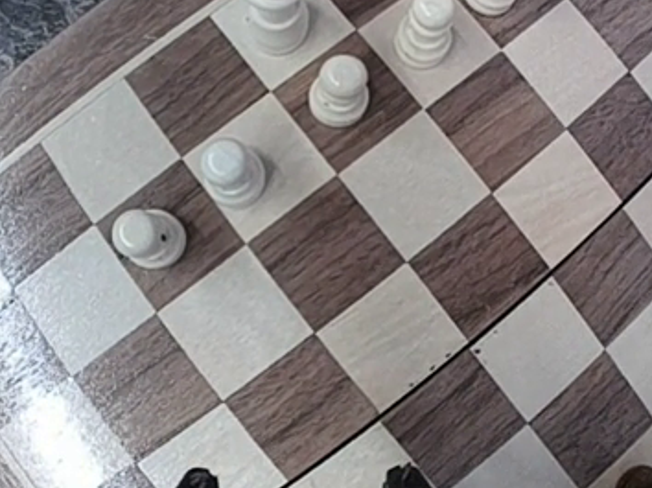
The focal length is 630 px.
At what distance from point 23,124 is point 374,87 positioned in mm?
102

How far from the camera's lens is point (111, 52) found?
0.169 metres

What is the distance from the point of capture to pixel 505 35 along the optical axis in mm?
174

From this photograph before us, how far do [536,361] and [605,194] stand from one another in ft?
0.170

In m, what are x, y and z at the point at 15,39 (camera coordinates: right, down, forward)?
(-0.108, -0.069, 0.193)

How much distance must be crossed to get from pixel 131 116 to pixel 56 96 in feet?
0.081

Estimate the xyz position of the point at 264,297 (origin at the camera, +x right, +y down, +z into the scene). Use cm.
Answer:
(-1.6, 1.4, 16.6)

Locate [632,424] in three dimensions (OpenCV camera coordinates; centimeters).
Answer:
(9.0, 5.5, 16.8)

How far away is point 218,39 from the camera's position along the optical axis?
171mm

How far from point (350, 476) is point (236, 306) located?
5.5cm

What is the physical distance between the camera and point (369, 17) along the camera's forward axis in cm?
17.3

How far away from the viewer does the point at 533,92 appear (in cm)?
17.3

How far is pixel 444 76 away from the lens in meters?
0.172

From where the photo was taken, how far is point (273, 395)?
16.4 cm

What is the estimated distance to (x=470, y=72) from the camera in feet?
0.567

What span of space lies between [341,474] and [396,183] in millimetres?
80

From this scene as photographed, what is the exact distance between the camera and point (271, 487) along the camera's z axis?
0.534ft

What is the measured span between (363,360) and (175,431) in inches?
2.12
